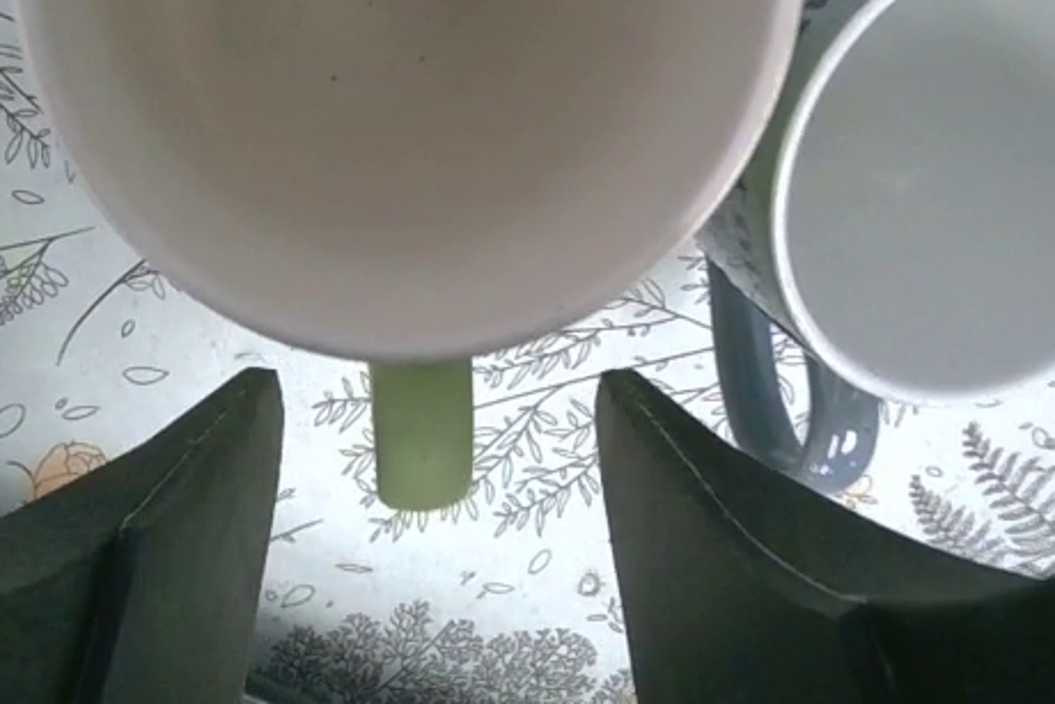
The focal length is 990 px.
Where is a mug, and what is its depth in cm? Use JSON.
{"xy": [395, 161], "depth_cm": 13.3}
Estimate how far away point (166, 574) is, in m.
0.09
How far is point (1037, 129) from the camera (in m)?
0.15
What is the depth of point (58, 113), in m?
0.10
